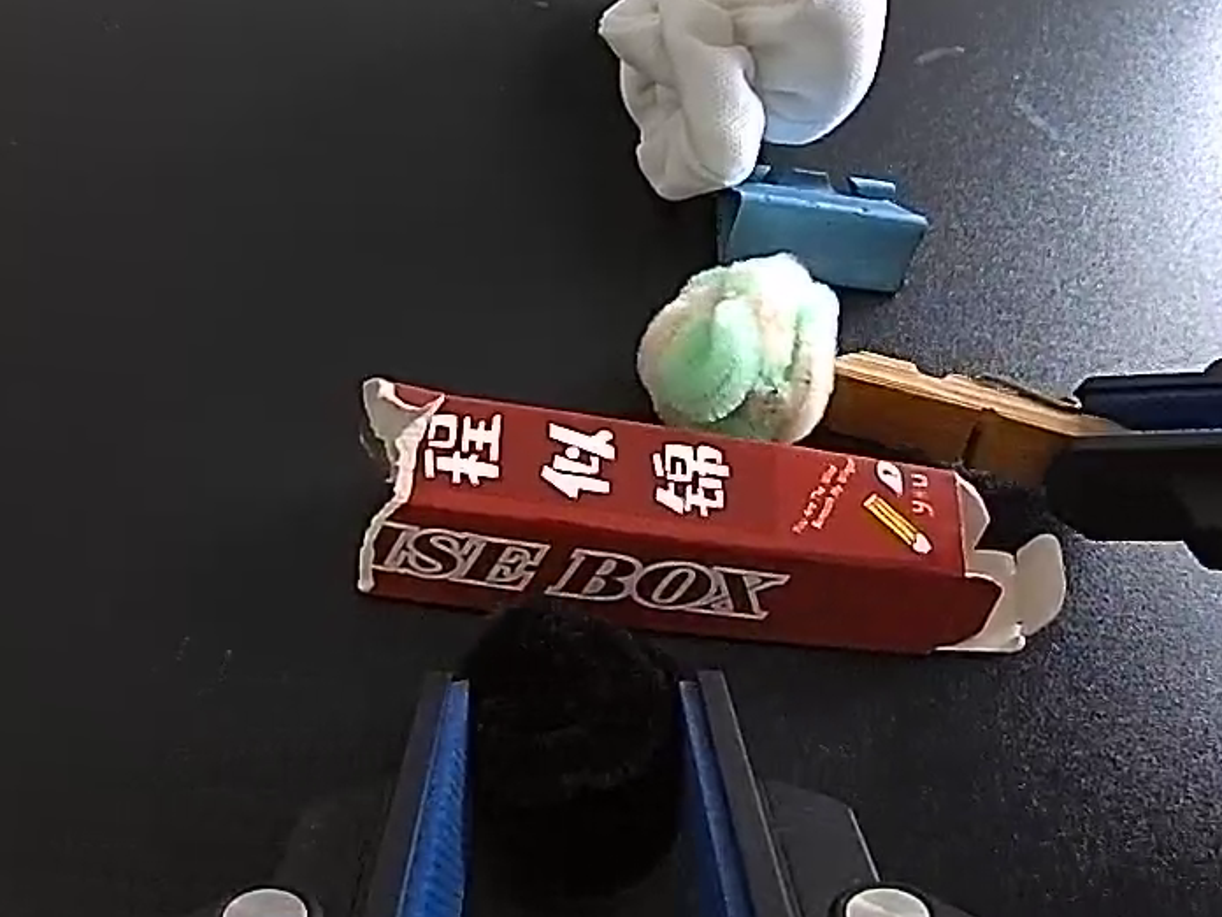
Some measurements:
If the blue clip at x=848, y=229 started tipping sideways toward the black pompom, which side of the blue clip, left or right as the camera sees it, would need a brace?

Left

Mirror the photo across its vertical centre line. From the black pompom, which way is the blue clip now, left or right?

Left

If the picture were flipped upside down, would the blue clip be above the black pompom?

No

